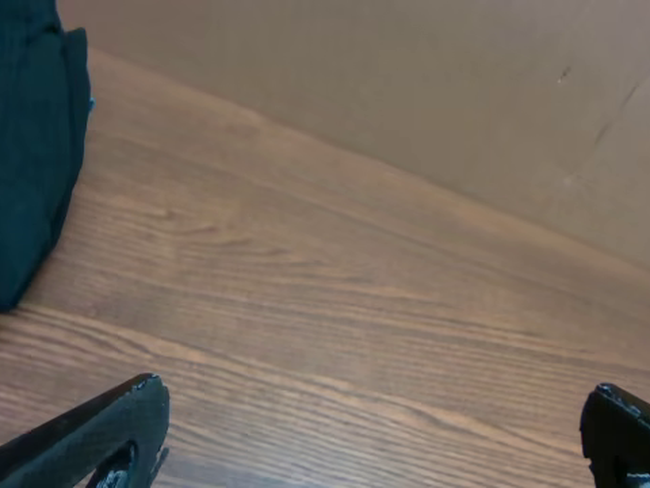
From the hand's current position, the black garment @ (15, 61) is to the left.
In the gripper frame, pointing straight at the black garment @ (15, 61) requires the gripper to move up.
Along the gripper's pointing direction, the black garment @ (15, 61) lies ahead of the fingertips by 21.6 cm.
